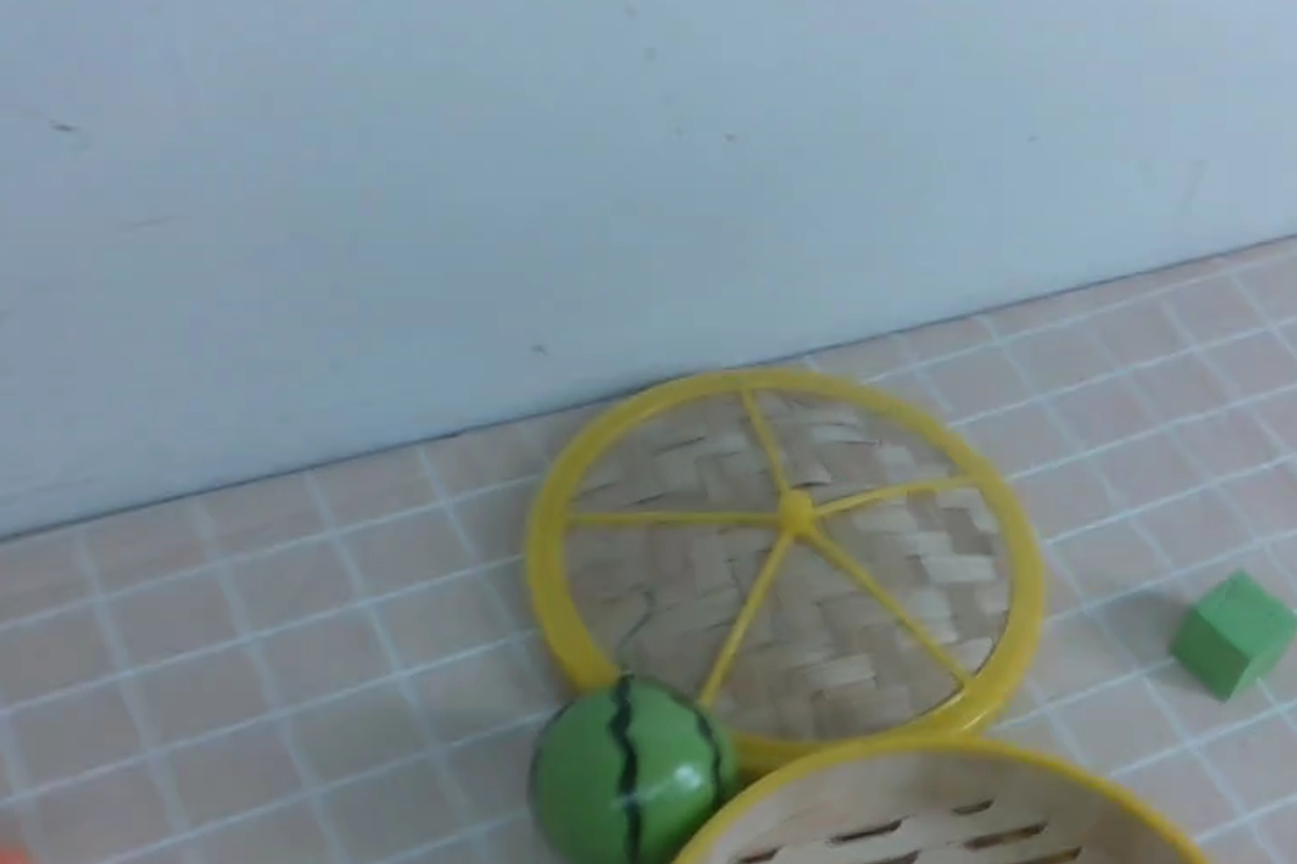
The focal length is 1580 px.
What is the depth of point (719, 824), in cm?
55.8
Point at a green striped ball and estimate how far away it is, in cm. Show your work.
Location: (631, 782)
Edge pixels: (557, 849), (692, 702)
Apparent size = sqrt((692 - 557)**2 + (849 - 702)**2) = 200 px
Actual size ~ 7.1 cm
Distance from the camera = focal length * actual size / apparent size = 1580 * 7.1 / 200 = 56.1 cm
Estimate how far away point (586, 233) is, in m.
0.663
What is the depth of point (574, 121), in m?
0.613
